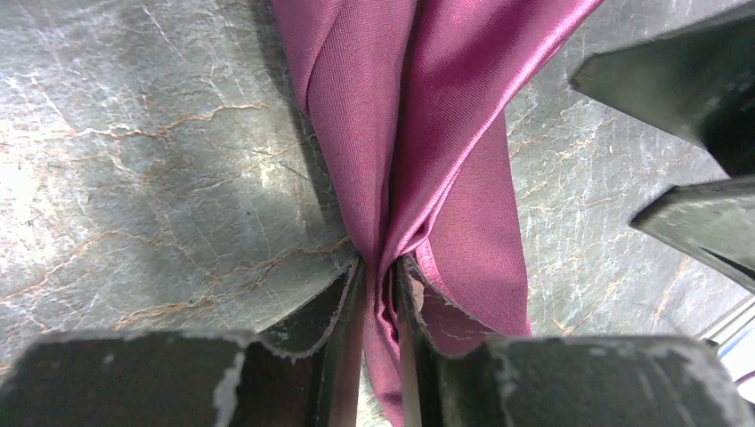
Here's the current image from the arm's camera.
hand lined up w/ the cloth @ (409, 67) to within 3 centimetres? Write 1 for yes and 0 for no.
0
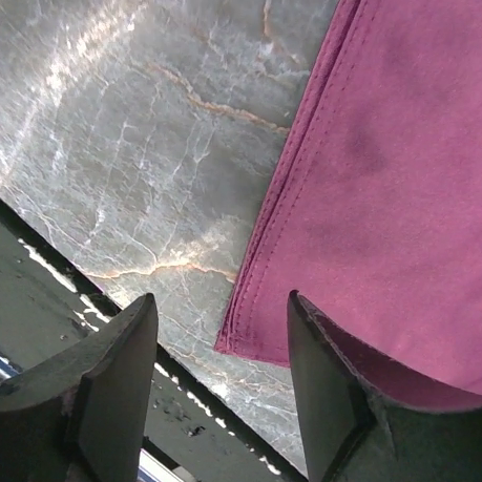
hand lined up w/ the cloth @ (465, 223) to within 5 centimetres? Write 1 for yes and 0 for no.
0
